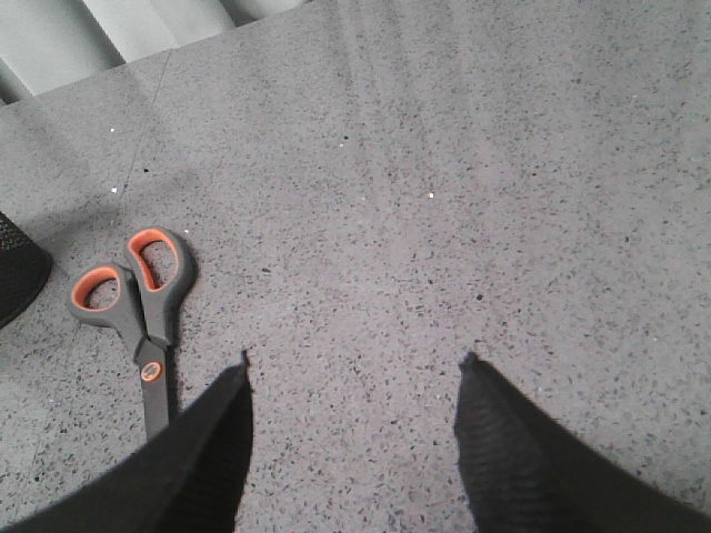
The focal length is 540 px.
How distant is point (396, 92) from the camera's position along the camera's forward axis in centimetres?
41.2

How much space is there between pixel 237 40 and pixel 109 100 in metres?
0.144

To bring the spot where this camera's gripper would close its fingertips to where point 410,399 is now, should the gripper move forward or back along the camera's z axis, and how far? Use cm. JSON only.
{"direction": "forward", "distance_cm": 12.2}

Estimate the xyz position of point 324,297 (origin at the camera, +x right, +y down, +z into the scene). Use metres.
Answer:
(-0.019, 0.023, 0.295)

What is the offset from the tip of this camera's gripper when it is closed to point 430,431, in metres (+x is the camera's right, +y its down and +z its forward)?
(0.029, 0.042, 0.110)

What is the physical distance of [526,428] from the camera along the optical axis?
8.5cm

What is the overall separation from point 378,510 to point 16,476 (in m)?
0.191

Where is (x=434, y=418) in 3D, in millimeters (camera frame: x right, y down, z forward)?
(32, 69, 230)

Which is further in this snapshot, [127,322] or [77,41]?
[77,41]

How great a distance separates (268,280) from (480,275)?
12.2 centimetres

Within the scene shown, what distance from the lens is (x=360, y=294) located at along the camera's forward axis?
0.289 m

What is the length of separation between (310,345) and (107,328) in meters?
0.139

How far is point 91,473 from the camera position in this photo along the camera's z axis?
263 millimetres

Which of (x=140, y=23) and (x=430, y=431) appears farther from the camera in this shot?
(x=140, y=23)

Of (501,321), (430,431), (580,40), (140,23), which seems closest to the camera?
(430,431)

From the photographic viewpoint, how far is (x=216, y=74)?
0.527 metres

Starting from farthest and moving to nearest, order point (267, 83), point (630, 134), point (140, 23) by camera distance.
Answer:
point (140, 23) > point (267, 83) > point (630, 134)

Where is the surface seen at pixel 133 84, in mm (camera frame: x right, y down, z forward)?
(-233, -176, 567)

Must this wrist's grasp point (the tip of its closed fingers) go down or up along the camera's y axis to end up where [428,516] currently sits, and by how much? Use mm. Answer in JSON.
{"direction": "down", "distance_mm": 66}

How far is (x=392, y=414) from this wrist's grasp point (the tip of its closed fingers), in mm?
126

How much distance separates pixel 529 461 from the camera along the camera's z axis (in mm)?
77

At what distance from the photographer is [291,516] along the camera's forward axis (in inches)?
8.69

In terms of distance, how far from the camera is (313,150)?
0.393 m

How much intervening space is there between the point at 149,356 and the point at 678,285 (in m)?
0.260

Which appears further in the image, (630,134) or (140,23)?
(140,23)

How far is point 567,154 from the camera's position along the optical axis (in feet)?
1.025

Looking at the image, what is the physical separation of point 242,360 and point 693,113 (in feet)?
0.919
